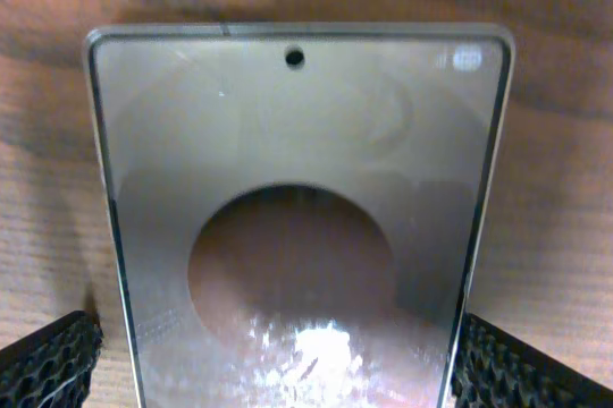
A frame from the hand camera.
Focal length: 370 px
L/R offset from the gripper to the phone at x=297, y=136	right by 5 millimeters
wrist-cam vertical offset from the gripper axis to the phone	up by 51 millimeters
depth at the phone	77 millimeters
